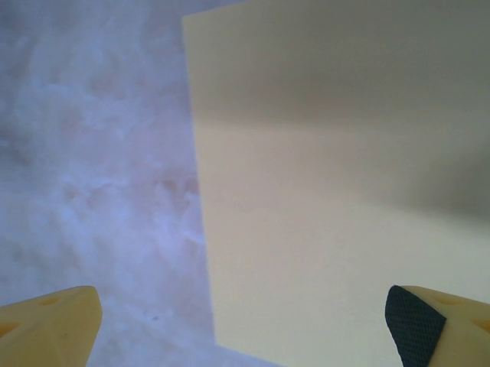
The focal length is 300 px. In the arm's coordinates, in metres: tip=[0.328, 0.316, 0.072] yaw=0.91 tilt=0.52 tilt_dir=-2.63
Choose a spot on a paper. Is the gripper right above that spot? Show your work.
Paper: pixel (329, 191)
Going straight down, the gripper lands at: (304, 232)
Gap right in the picture ≈ 0.011 m
Gap up in the picture ≈ 0.022 m
Picture right, in the arm's axes = (cos(yaw), sin(yaw)) = (cos(0.91), sin(0.91)) = (0.614, 0.790)
Picture up, in the arm's axes = (-sin(yaw), cos(yaw)) = (-0.790, 0.614)
Move = gap right × picture right + gap up × picture up = 0.011 × (0.614, 0.790) + 0.022 × (-0.790, 0.614) = (-0.011, 0.022) m
New position = tip + move = (0.328, 0.316) + (-0.011, 0.022) = (0.317, 0.338) m
Length of the move = √((-0.011)² + 0.022²) = 0.025 m
Lined up (within 0.02 m)? 0.025 ≥ 0.02, so no
